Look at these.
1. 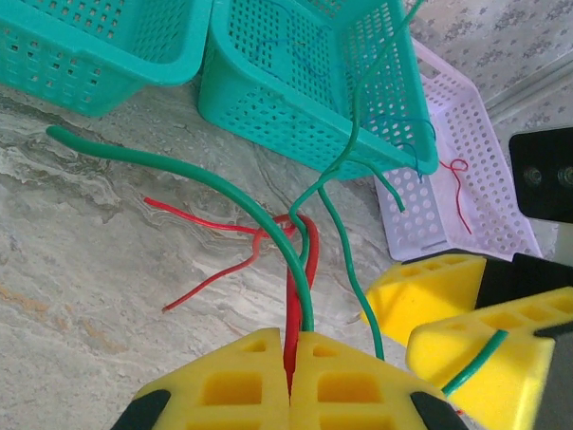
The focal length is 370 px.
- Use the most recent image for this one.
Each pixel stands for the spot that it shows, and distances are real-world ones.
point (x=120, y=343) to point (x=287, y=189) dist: 215 mm
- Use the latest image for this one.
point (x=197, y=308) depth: 282 mm
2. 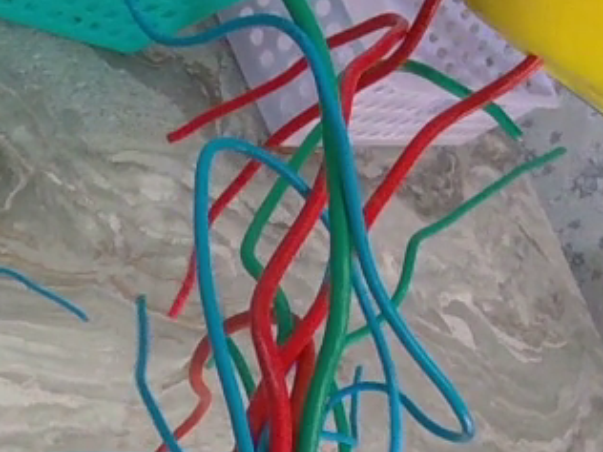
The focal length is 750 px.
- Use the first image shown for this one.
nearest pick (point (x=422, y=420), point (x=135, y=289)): point (x=422, y=420)
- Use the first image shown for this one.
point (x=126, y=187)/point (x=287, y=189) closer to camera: point (x=126, y=187)
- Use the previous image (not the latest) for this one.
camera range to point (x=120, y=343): 240 mm
